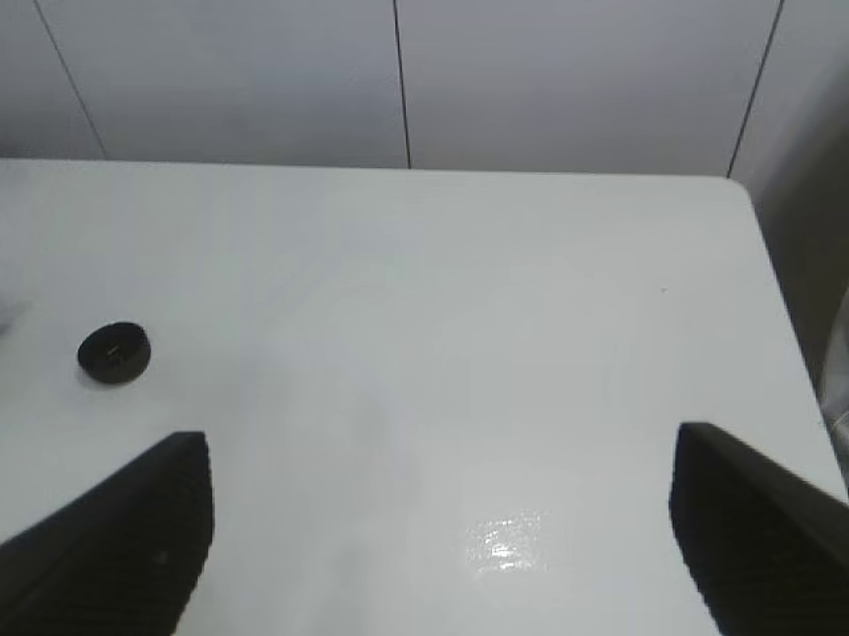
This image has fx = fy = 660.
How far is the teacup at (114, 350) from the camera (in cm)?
56.3
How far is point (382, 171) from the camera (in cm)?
73.2
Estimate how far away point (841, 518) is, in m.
0.08
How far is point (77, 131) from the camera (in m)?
0.83
